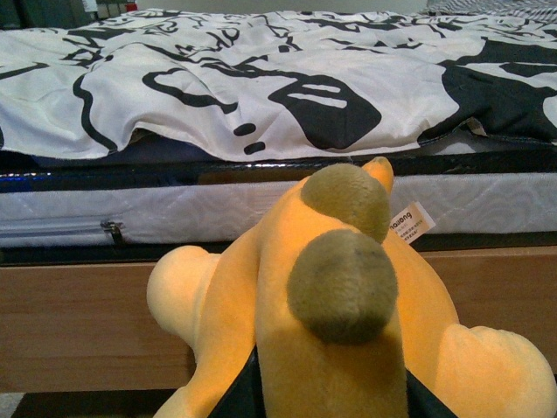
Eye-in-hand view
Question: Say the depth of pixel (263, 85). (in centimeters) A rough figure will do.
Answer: 30

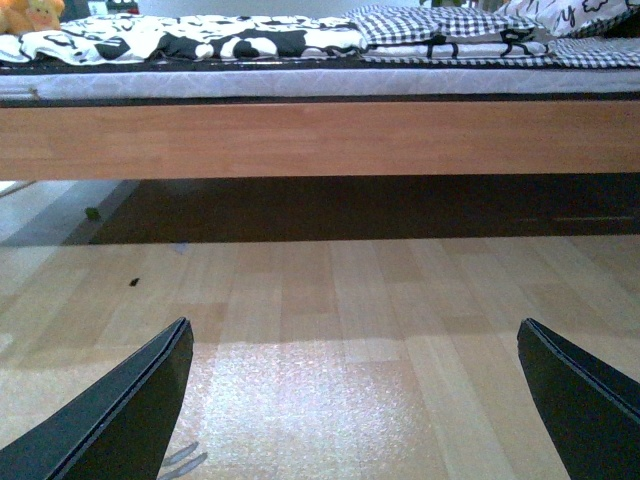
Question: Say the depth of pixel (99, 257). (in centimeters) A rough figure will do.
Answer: 113

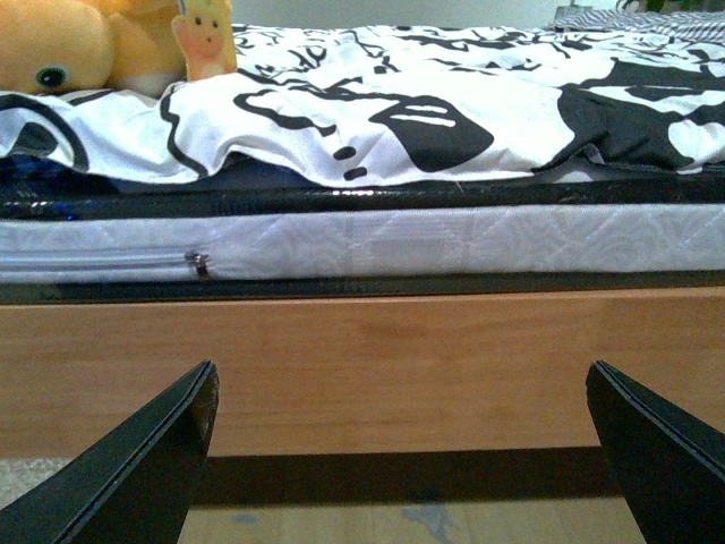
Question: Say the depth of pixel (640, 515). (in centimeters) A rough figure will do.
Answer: 8

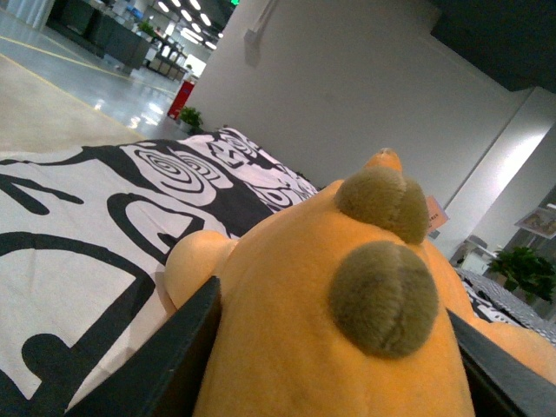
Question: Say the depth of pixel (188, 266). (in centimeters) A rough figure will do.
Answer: 17

